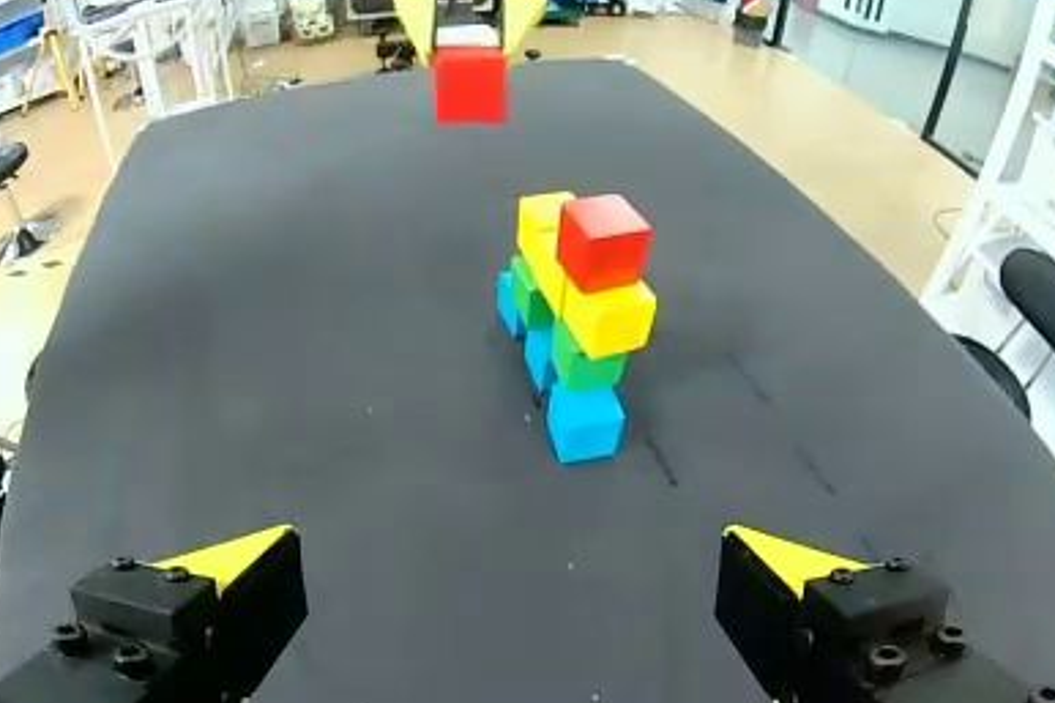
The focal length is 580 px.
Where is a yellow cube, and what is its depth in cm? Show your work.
Location: (608, 324)
Opposite edges: (561, 316), (651, 322)
Apparent size = sqrt((651 - 561)^2 + (322 - 316)^2) = 90 px
Physical size ≈ 4.1 cm
Depth = focal length * physical size / apparent size = 580 * 4.1 / 90 = 26.4 cm
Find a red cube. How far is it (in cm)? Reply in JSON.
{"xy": [602, 236], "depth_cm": 23.1}
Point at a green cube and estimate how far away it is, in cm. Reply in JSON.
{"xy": [578, 373], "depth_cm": 27.6}
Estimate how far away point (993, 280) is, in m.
1.138
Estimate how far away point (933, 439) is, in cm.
30.9
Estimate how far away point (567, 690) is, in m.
0.206
